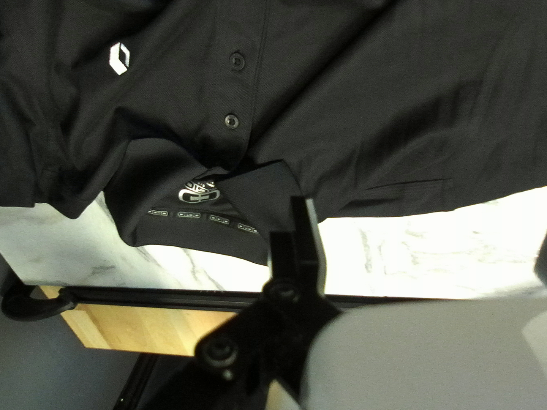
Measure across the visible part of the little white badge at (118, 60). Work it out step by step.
True size ≈ 2.2 cm
Edges: (118, 74), (120, 42)
Size in pixels = √((120 - 118)² + (74 - 42)²) = 32 px
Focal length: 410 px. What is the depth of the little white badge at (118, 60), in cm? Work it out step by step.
Depth = focal length · true size / size in pixels = 410 · 2.2 / 32 = 28.2 cm
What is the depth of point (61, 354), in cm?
65.6
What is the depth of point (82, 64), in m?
0.308
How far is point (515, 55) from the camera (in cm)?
25.7
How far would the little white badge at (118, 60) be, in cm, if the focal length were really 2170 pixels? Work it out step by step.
Depth = focal length · true size / size in pixels = 2170 · 2.2 / 32 = 149.2 cm
